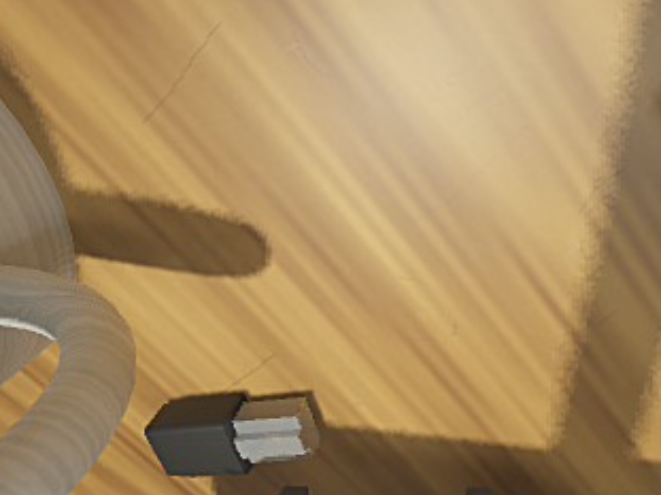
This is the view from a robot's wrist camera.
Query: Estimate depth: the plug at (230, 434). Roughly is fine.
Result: about 12 cm
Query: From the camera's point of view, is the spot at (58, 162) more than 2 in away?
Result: yes
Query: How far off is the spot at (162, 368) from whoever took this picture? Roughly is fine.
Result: about 13 cm
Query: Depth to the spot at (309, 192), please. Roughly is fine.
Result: about 11 cm
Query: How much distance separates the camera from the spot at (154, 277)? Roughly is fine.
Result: about 12 cm
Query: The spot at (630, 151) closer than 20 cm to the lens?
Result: yes
